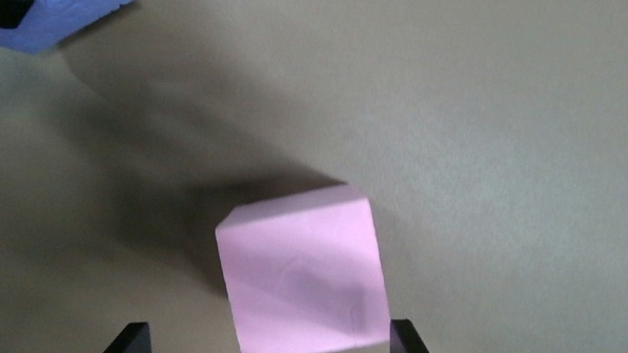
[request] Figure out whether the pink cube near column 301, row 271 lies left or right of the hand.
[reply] right
